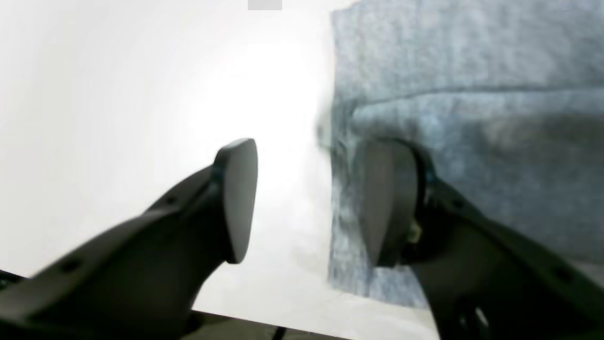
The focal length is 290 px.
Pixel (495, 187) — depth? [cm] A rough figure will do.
11 cm.

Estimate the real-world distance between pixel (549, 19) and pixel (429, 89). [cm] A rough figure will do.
5 cm.

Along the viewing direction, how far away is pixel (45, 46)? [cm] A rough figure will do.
20 cm.

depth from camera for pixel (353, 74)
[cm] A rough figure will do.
12 cm.

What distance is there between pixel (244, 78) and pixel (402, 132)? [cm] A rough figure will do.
9 cm.

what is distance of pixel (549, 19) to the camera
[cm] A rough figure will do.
10 cm.

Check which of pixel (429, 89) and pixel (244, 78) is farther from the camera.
Pixel (244, 78).

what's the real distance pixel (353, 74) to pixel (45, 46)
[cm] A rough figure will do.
21 cm.

